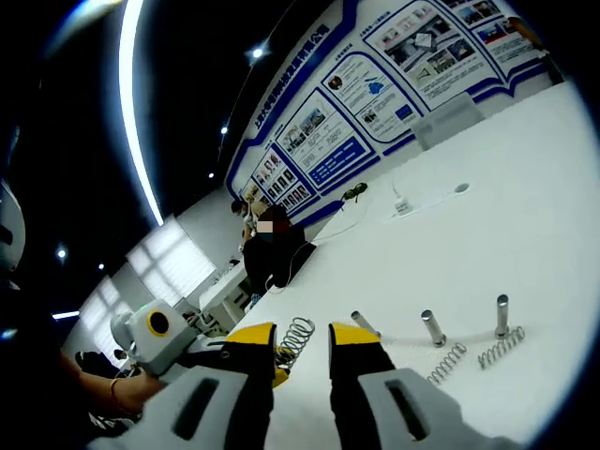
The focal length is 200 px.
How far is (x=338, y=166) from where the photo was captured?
100.68 inches

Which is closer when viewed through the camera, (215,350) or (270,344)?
(270,344)

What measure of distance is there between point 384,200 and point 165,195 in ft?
14.53

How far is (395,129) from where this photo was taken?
1.77 metres

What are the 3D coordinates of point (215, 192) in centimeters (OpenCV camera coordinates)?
(-228.4, -100.9, 466.0)

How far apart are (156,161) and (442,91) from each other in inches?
159.10

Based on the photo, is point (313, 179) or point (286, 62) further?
point (313, 179)

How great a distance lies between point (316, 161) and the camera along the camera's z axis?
2.72m

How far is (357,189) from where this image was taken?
1.05 metres

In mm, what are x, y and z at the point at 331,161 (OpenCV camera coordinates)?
(382, -965, 2580)

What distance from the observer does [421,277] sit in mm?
260

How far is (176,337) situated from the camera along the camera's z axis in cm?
15.2

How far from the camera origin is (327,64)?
5.323 feet

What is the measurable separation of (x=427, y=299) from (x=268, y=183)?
3.70 metres

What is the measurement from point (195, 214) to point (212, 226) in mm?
538

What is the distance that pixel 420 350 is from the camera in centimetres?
16.4

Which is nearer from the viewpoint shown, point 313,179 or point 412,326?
point 412,326

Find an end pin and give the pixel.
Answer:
(503, 316)
